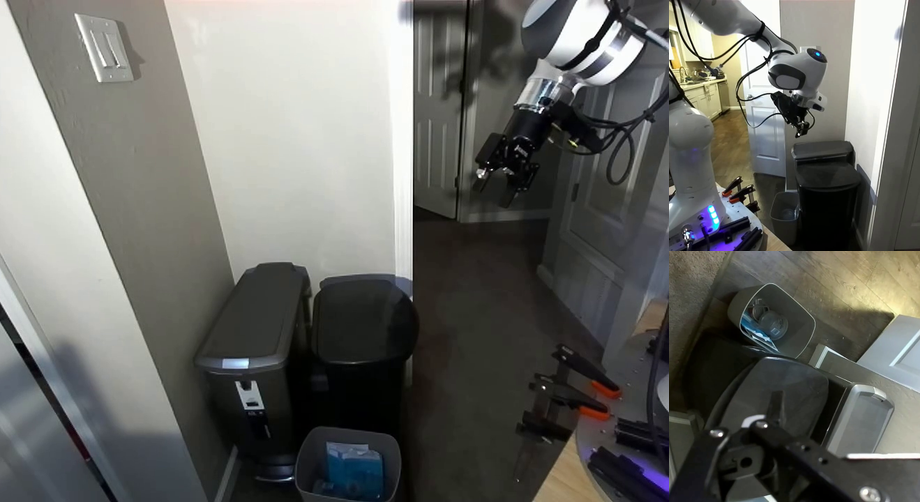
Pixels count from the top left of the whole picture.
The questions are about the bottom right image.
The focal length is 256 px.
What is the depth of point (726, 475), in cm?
10.8
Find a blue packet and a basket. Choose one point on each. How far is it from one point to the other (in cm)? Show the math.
Blue packet: pixel (756, 331), depth ≈ 96.6 cm
Basket: pixel (797, 326), depth ≈ 102.9 cm
Gap in the image plane ≈ 15.9 cm
Depth gap = 102.9 − 96.6 = 6.3 cm
Distance = √(gap in the image plane² + depth gap²) = √(15.9² + 6.3²) = 17.1 cm
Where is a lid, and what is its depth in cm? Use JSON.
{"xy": [796, 380], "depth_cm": 65.3}
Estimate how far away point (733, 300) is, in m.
1.010
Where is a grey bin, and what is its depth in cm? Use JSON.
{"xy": [865, 422], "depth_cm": 83.6}
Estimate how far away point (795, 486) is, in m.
0.100
